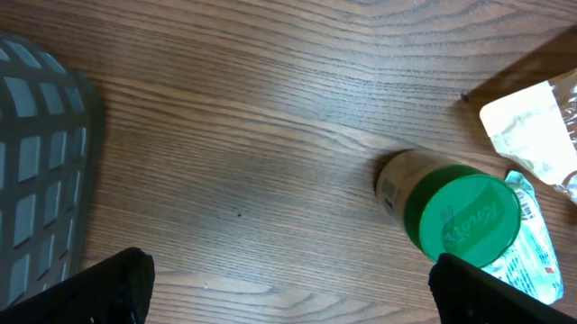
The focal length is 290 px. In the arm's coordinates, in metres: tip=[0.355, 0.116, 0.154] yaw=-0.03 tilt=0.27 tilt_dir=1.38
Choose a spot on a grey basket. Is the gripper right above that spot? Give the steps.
Grey basket: pixel (50, 107)
Spot straight below the gripper: (280, 166)
Error right in the image ≈ -0.127 m
Error up in the image ≈ 0.050 m
Image right, in the arm's axes = (cos(yaw), sin(yaw)) = (cos(-0.03), sin(-0.03)) = (1.000, -0.030)
Image up, in the arm's axes = (-sin(yaw), cos(yaw)) = (0.030, 1.000)
Move = error right · image right + error up · image up = -0.127 · (1.000, -0.030) + 0.050 · (0.030, 1.000) = (-0.126, 0.054) m
New position = tip + move = (0.355, 0.116) + (-0.126, 0.054) = (0.229, 0.170) m
Distance to move = √((-0.126)² + 0.054²) = 0.137 m
Lined up (within 0.02 m)? 0.137 ≥ 0.02, so no
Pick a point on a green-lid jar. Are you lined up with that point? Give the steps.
Green-lid jar: pixel (453, 206)
Spot straight below the gripper: (280, 166)
Error right in the image ≈ 0.105 m
Error up in the image ≈ -0.009 m
Image right, in the arm's axes = (cos(yaw), sin(yaw)) = (cos(-0.03), sin(-0.03)) = (1.000, -0.030)
Image up, in the arm's axes = (-sin(yaw), cos(yaw)) = (0.030, 1.000)
Move = error right · image right + error up · image up = 0.105 · (1.000, -0.030) + (-0.009) · (0.030, 1.000) = (0.105, -0.012) m
New position = tip + move = (0.355, 0.116) + (0.105, -0.012) = (0.460, 0.104) m
Distance to move = √(0.105² + (-0.012)²) = 0.106 m
Lined up (within 0.02 m)? 0.106 ≥ 0.02, so no
